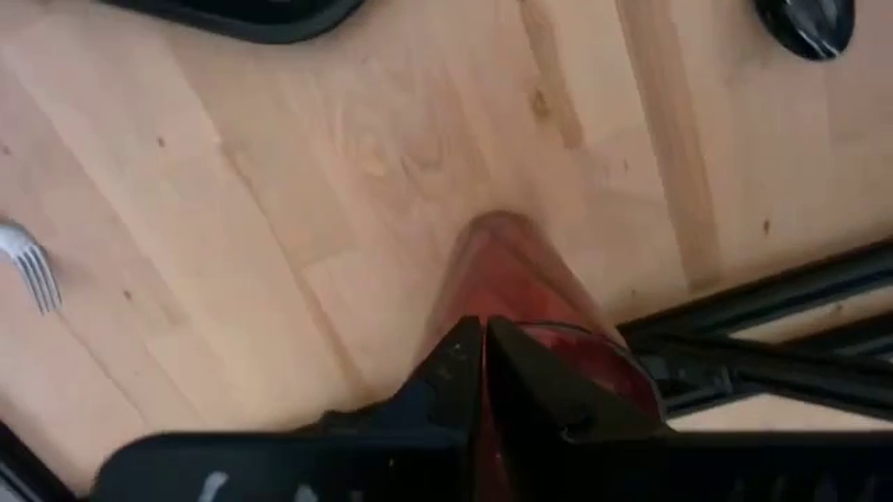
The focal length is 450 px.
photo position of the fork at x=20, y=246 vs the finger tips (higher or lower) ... higher
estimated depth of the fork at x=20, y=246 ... 30.1 centimetres
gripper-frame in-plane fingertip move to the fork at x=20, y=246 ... left by 30.1 centimetres, down by 4.1 centimetres
